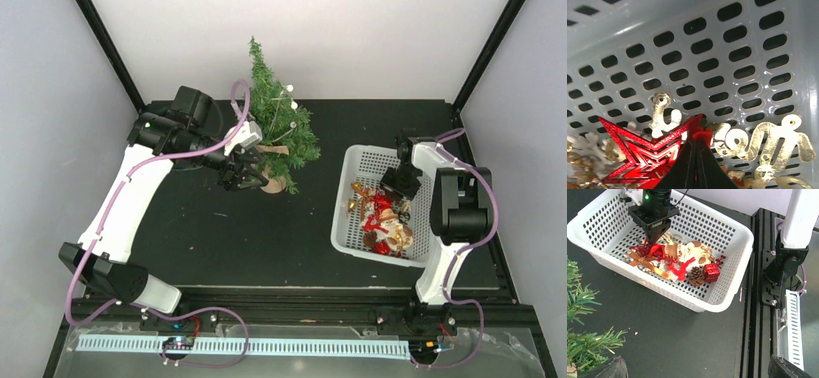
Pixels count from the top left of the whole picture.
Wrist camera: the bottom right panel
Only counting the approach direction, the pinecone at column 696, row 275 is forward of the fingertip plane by 38.8 cm.
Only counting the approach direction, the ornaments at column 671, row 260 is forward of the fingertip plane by 42.1 cm.
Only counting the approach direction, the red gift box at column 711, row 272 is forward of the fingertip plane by 40.1 cm.
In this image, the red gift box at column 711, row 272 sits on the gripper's right.
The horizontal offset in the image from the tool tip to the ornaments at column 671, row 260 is 7.3 cm left.
